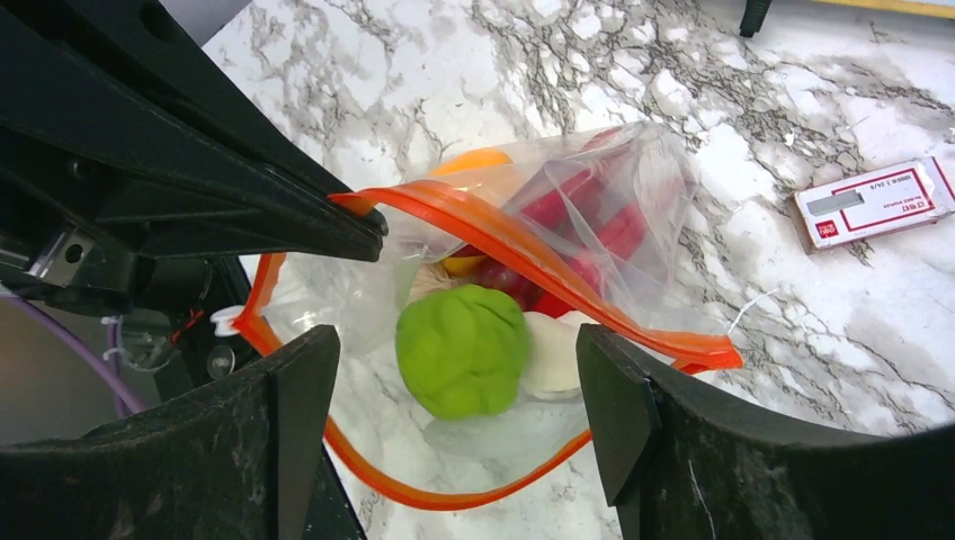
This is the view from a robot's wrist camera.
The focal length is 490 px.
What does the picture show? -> Black robot grippers are around an open clear bag with an orange rim, holding colourful fruit- or vegetable-like items, on a white and grey table with a small box nearby.
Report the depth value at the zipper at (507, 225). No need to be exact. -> About 145 mm
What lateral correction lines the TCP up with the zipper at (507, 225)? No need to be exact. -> 15 mm to the right
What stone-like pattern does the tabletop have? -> Marble
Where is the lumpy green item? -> The lumpy green item is inside the clear plastic bag.
